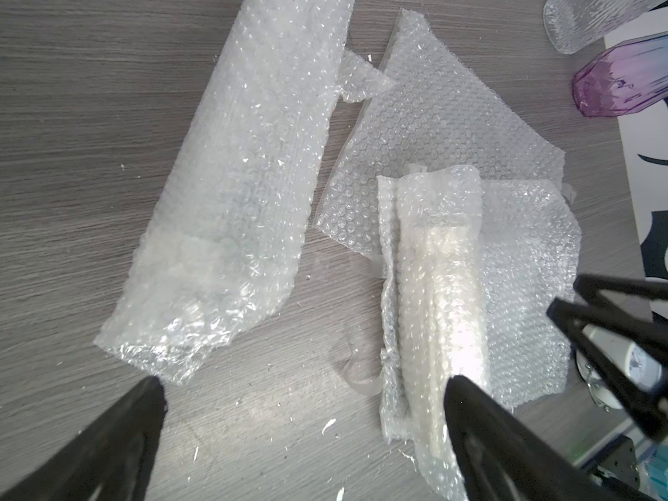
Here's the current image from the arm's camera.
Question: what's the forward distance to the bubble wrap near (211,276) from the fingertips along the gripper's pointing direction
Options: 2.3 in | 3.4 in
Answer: 2.3 in

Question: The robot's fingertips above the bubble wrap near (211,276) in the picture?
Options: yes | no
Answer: no

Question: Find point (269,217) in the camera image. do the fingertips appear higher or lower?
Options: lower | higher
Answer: lower

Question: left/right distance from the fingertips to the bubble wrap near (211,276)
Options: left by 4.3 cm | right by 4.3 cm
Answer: left by 4.3 cm

